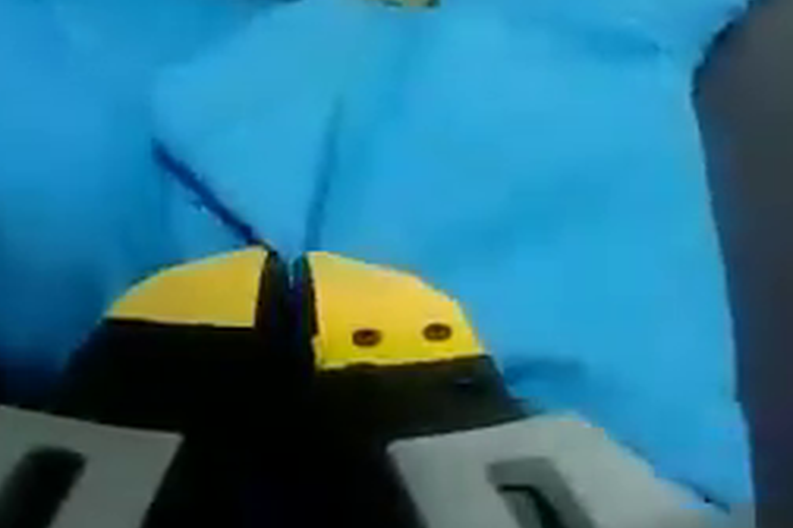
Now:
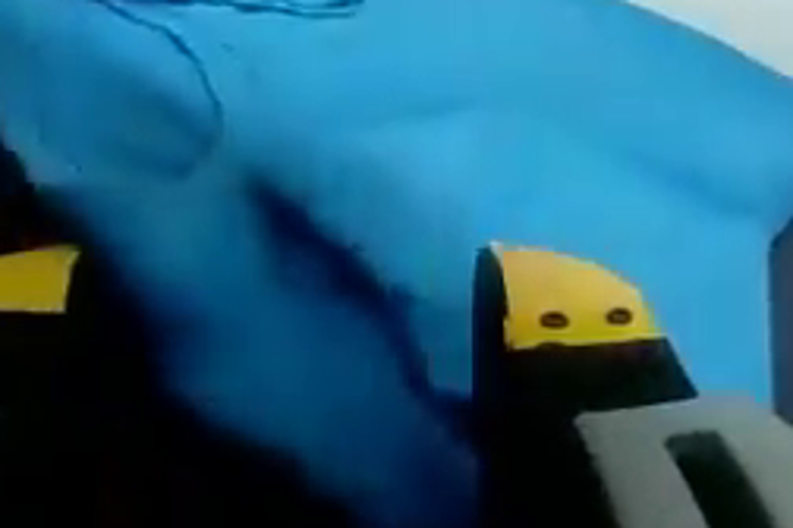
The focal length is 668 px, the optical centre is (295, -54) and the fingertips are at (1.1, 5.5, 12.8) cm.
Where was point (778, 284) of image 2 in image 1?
[707, 124]
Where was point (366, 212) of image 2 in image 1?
[243, 146]
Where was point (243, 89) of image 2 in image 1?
[94, 25]
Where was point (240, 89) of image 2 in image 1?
[91, 26]
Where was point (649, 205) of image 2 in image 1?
[555, 68]
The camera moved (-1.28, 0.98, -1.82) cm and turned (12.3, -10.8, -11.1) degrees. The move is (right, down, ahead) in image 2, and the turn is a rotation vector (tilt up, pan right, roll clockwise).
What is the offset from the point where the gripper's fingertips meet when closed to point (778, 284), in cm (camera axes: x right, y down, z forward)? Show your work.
Same point in image 1: (707, 124)
Lens distortion: too large to triangulate
Depth by eye ≈ 16.9 cm
Right of the camera ≈ 17.3 cm
Down from the camera ≈ 12.2 cm
From the fingertips = (right, down, depth) − fingertips = (17.3, 12.2, 16.9) − (1.1, 5.5, 12.8) = (16.2, 6.7, 4.1) cm
Between the fingers? no
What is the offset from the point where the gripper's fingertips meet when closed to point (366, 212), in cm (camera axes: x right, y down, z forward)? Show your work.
Same point in image 1: (243, 146)
Lens distortion: too large to triangulate
Depth by eye ≈ 15.9 cm
Right of the camera ≈ 1.8 cm
Down from the camera ≈ 6.7 cm
From the fingertips = (right, down, depth) − fingertips = (1.8, 6.7, 15.9) − (1.1, 5.5, 12.8) = (0.7, 1.2, 3.1) cm
Between the fingers? no
